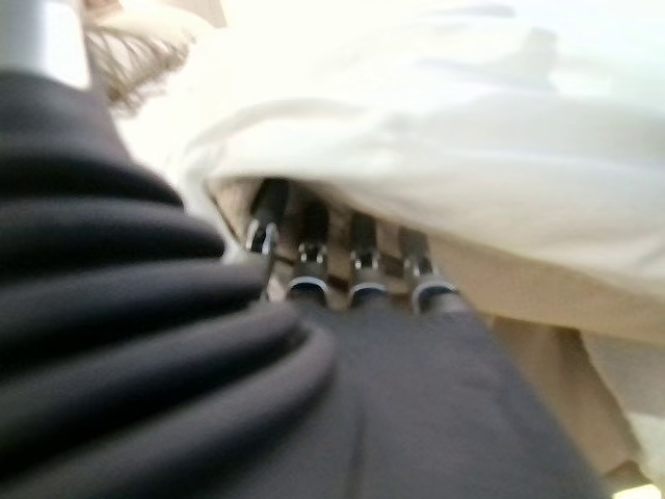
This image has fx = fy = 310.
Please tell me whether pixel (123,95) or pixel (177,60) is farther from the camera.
pixel (177,60)
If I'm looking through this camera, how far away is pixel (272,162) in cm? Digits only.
11.6
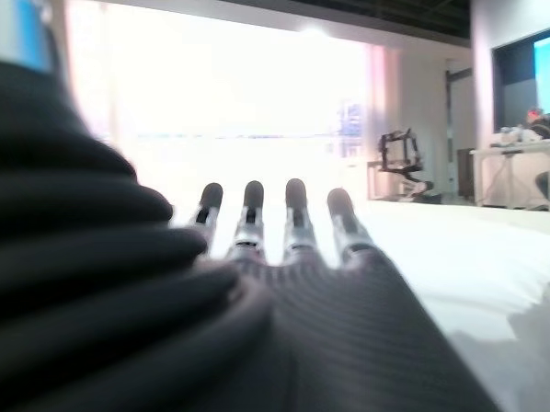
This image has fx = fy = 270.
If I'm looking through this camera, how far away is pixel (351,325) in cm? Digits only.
5.8
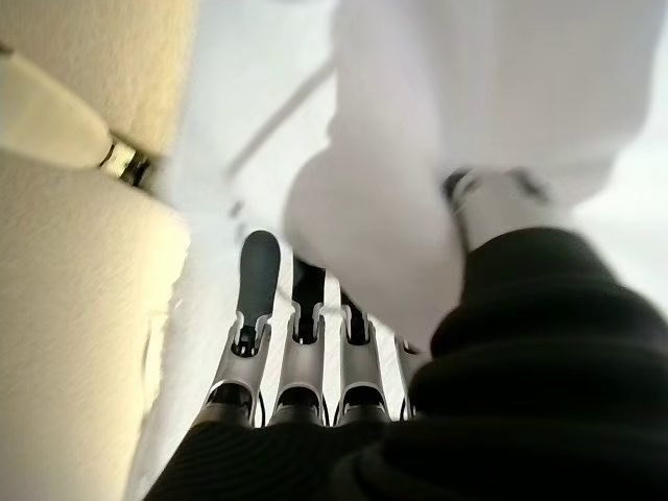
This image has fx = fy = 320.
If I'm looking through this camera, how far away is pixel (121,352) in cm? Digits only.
43.5
